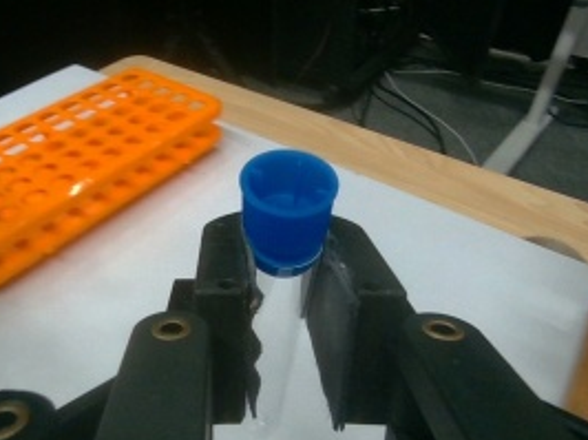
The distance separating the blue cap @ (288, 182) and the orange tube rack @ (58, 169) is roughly 31.5 centimeters.
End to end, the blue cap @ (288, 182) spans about 1.9 centimeters.
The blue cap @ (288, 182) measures 1.2 centimeters across.
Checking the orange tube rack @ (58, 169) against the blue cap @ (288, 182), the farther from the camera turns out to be the orange tube rack.
